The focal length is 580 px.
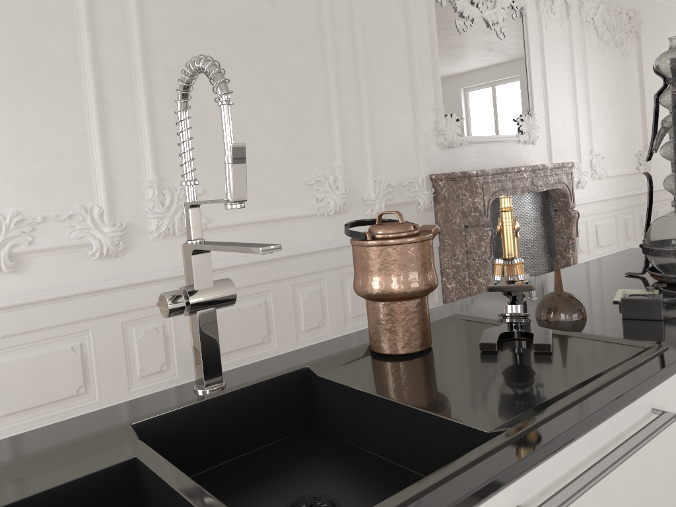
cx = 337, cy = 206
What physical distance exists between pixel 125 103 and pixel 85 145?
1.10ft

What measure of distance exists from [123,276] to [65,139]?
0.82m

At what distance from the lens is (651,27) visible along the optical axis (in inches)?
306

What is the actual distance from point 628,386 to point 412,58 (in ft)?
13.8

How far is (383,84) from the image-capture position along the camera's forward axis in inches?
182

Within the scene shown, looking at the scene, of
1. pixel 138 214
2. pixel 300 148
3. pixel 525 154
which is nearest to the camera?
pixel 138 214

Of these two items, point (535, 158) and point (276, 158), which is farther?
point (535, 158)

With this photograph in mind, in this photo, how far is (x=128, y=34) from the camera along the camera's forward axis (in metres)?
3.36

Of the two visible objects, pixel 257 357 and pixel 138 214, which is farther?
pixel 257 357

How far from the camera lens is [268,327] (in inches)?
154

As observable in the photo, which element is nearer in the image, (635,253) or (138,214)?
(635,253)

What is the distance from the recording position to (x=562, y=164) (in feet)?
17.6

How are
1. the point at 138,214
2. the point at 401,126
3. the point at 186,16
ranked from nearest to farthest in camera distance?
the point at 138,214 → the point at 186,16 → the point at 401,126

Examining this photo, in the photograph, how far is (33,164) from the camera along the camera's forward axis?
3030 mm

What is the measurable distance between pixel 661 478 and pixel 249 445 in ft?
2.23

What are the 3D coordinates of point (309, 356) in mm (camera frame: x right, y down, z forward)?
(-57, 306, 1189)

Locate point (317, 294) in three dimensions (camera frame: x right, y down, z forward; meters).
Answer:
(-0.15, 0.62, 4.14)

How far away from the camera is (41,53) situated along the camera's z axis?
10.1 ft

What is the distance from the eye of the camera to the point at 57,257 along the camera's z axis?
3.09 m

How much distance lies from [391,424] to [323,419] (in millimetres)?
189

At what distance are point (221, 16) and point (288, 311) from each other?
78.6 inches

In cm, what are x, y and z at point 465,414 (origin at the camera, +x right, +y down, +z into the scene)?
(19, 31, 86)

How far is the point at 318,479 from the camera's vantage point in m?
0.92
